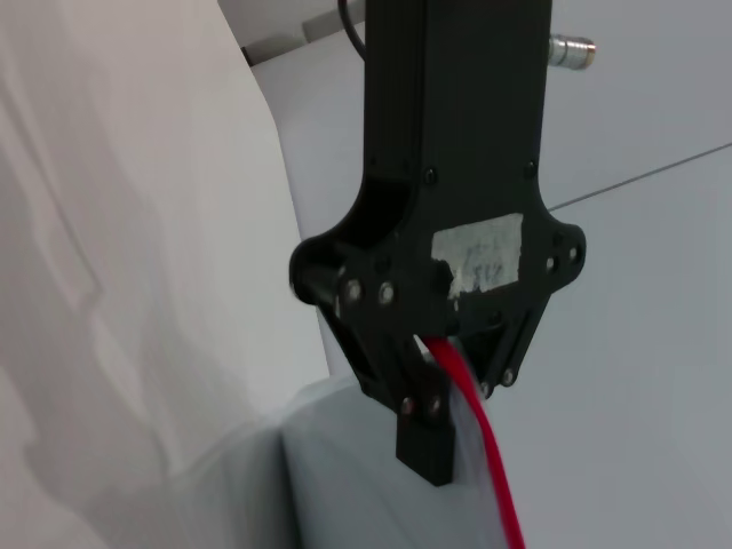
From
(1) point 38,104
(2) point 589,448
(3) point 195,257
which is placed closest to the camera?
(1) point 38,104

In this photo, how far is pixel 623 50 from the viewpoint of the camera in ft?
2.272

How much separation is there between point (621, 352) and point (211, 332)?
0.347m

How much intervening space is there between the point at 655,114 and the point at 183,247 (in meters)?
0.477

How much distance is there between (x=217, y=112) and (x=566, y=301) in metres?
0.327

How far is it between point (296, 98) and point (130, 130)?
1.641 feet

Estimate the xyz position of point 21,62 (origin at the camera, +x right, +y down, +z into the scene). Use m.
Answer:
(-0.131, -0.080, 0.260)

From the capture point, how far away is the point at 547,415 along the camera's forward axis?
55.4 centimetres

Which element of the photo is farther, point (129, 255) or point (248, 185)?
point (248, 185)

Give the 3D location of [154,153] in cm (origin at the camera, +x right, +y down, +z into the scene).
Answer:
(-11.8, -6.6, 37.5)

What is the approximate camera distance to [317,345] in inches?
25.55

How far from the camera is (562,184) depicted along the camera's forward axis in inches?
25.17

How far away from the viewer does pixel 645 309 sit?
573 millimetres

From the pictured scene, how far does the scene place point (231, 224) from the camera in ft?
1.585

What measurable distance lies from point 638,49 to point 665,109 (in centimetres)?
7.9

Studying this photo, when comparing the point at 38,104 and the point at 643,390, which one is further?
the point at 643,390

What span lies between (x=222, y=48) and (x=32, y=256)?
1.560ft

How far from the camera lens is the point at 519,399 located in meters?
0.565

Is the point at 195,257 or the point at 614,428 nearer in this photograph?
the point at 195,257

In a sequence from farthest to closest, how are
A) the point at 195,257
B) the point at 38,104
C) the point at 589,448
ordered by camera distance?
the point at 589,448 > the point at 195,257 > the point at 38,104

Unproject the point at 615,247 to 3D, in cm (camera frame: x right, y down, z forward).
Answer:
(20.9, -2.5, 60.1)

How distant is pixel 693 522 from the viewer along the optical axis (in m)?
0.497

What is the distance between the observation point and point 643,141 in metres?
0.639
